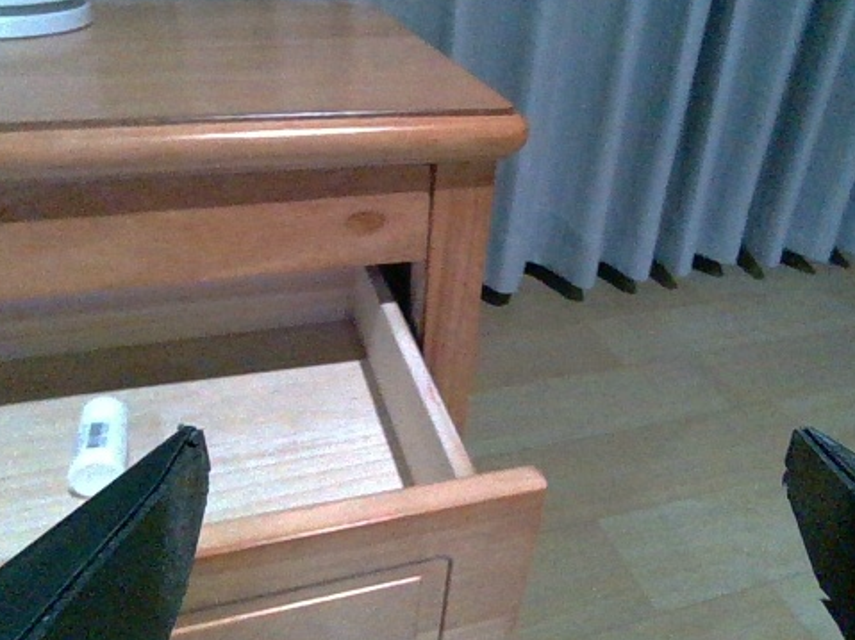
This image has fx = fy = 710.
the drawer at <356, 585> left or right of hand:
left
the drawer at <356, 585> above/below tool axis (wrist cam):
0.168 m down
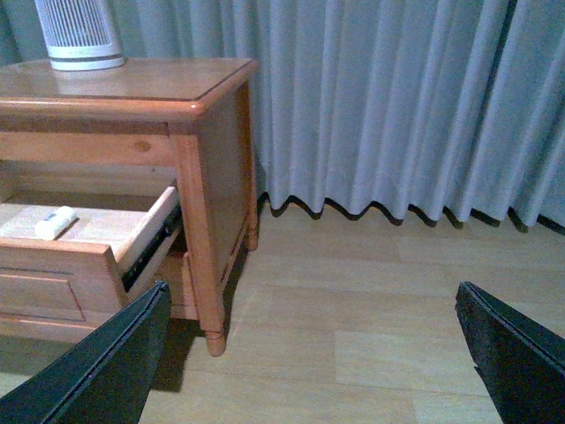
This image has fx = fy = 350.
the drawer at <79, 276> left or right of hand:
left
